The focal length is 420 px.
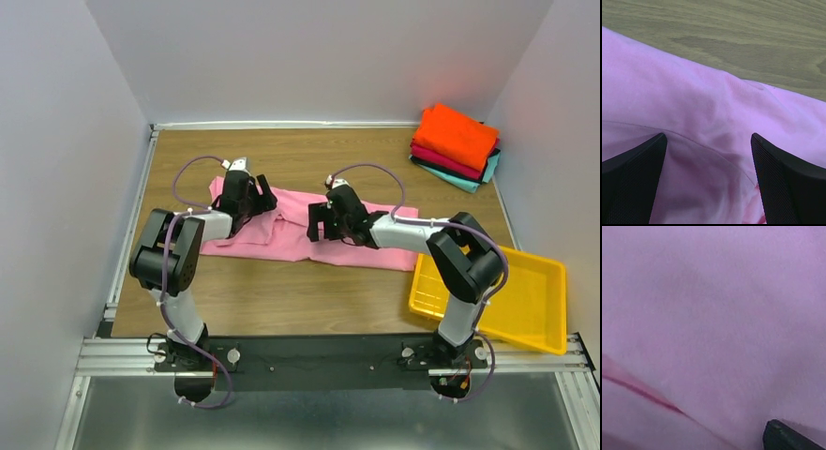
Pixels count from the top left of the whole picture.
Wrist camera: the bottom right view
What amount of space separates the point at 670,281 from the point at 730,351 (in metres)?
0.033

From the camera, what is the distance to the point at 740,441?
0.147 meters

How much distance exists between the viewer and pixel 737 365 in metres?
0.147

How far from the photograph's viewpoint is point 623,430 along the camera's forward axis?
155 mm

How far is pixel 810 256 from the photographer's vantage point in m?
0.142

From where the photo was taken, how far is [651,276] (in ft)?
0.497

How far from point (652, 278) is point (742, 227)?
0.036 meters

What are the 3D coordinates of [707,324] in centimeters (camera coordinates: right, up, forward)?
(-0.3, 0.5, 14.9)

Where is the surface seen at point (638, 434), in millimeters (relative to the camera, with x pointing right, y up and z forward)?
(-29, -37, 154)

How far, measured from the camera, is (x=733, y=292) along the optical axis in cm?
14.7

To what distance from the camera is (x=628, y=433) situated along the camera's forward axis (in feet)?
0.507

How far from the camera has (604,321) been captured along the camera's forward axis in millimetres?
152

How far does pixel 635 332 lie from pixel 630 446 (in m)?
0.044

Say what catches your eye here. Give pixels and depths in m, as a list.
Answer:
- cloth (671,258): 0.151 m
